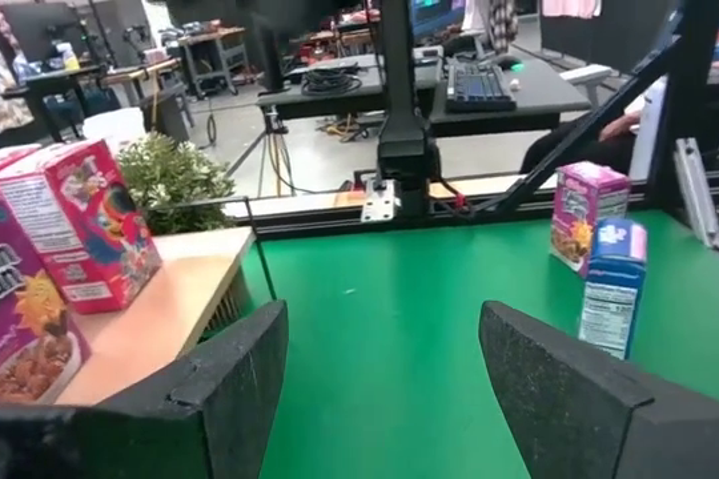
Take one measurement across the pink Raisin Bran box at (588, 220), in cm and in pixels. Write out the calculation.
True size ≈ 13.1 cm
Edge pixels: (581, 274), (596, 163)
Size in pixels = √((596 − 581)² + (274 − 163)²) = 112 px
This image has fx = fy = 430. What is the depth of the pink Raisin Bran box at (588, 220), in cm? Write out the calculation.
Depth = focal length × true size / size in pixels = 430 × 13.1 / 112 = 50.3 cm
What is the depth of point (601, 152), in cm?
126.9
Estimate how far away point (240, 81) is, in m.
5.389
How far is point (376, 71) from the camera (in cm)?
112.5
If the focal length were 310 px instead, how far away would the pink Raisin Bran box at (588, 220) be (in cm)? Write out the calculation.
Depth = focal length × true size / size in pixels = 310 × 13.1 / 112 = 36.3 cm
